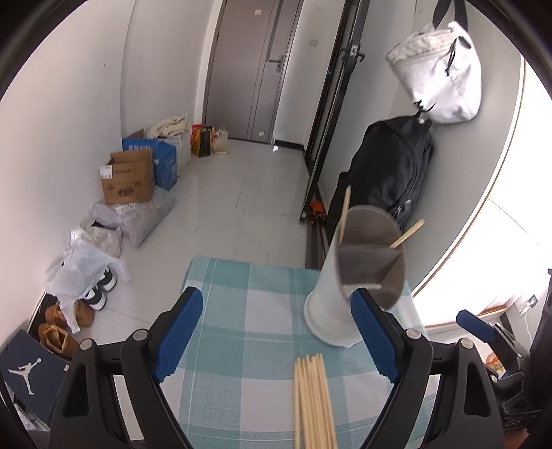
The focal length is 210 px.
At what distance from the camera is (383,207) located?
18.57 inches

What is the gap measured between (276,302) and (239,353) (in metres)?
0.106

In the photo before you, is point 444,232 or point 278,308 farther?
point 444,232

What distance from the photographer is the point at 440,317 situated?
0.614 metres

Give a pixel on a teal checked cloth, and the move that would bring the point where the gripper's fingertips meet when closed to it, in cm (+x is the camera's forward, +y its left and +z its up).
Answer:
(242, 311), offset (17.4, 5.0, -7.9)

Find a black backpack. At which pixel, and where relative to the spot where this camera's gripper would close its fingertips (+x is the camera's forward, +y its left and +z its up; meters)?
(393,173), offset (0.293, -0.274, 0.180)

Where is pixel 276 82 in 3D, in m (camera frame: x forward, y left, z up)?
(1.868, -0.011, 1.652)

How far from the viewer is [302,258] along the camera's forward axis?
102.0cm

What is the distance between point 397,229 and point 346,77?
0.826 meters

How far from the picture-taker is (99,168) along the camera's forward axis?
27.88 inches

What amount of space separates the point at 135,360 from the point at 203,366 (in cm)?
21.8

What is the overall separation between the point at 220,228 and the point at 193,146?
1086 millimetres

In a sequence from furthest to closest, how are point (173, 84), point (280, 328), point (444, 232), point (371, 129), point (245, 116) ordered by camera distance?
point (245, 116)
point (173, 84)
point (371, 129)
point (444, 232)
point (280, 328)

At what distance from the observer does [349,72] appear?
0.684m

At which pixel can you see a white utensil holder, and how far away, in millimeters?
(348, 276), 271 millimeters

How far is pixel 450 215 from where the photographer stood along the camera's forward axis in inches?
14.36

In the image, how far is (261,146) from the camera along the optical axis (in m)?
2.216

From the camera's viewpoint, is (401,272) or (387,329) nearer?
(387,329)

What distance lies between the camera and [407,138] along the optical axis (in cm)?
39.9

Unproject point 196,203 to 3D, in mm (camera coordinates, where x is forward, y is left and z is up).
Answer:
(1204, 471, 195)
